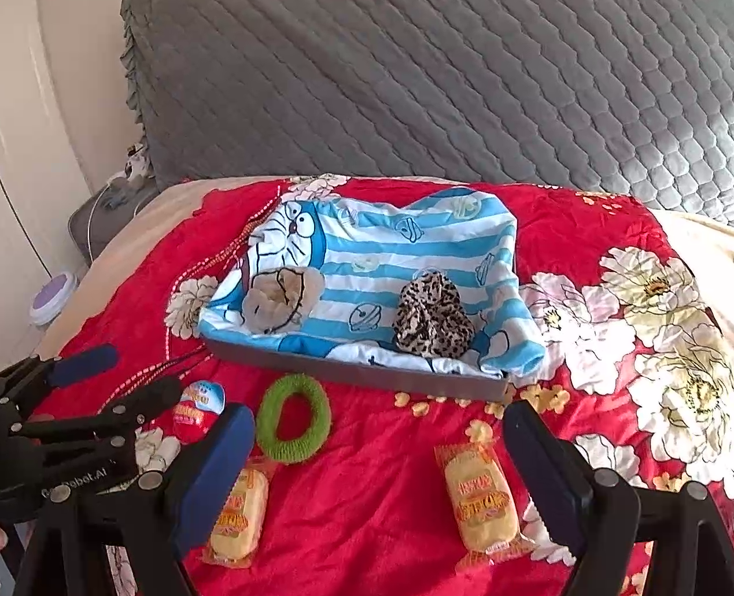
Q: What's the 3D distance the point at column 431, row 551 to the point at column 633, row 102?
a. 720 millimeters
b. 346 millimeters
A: a
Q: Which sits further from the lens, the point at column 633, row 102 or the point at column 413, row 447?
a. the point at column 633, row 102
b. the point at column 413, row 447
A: a
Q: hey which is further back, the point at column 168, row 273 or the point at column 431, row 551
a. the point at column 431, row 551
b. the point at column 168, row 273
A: b
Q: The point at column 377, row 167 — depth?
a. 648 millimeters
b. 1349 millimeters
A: a
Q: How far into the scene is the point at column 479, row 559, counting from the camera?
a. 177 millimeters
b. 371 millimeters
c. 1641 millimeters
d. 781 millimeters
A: a
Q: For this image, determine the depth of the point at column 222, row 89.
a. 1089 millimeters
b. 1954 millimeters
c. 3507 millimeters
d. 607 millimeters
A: d
